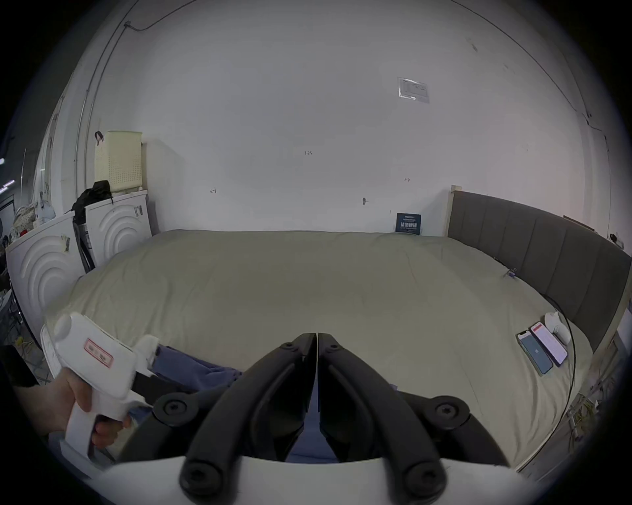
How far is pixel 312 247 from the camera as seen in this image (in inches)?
31.68

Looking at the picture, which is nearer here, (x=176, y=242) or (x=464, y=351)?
(x=464, y=351)

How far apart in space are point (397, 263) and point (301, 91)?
108.5 cm

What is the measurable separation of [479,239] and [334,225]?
2.718 feet

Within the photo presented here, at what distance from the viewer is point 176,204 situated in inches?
43.47

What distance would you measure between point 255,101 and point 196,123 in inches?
17.49

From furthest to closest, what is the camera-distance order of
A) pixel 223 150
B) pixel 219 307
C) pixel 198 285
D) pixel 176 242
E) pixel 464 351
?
pixel 223 150
pixel 176 242
pixel 198 285
pixel 219 307
pixel 464 351

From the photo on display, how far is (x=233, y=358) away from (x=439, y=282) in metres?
0.582

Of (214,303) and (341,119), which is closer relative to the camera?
(214,303)

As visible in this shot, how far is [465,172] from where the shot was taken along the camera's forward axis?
0.942 m

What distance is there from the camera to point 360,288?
492 mm

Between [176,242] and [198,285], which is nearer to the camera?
[198,285]

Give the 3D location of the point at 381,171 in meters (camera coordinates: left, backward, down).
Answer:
(-0.385, -1.002, -0.484)

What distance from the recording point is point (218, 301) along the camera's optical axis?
0.419 m

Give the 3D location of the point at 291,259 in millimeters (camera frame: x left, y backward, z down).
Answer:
(89, -677, 25)

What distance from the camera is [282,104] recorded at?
0.869m

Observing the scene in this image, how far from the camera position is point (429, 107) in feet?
2.656

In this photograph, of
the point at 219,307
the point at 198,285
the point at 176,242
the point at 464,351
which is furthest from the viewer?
the point at 176,242

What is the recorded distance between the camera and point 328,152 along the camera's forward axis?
978mm

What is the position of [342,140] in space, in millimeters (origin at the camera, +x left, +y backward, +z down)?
(-151, -948, -645)

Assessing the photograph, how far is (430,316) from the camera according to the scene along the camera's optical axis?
0.367 metres

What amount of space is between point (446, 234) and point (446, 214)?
0.139 metres

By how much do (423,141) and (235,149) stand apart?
1174mm
